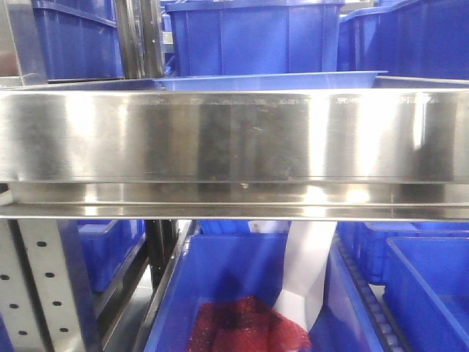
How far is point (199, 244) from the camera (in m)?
0.894
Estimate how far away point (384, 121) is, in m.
0.259
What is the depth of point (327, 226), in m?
0.829
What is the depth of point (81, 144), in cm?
27.2
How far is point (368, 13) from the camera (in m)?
0.813
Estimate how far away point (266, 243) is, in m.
0.880
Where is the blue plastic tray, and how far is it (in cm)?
(355, 79), 49.5 cm
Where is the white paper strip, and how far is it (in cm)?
(309, 243), 84.2 cm
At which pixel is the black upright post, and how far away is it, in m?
(138, 21), 0.983 m
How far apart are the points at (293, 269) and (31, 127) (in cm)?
72.5
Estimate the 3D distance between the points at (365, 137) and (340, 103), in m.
0.031
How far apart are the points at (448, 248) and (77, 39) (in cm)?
101.8
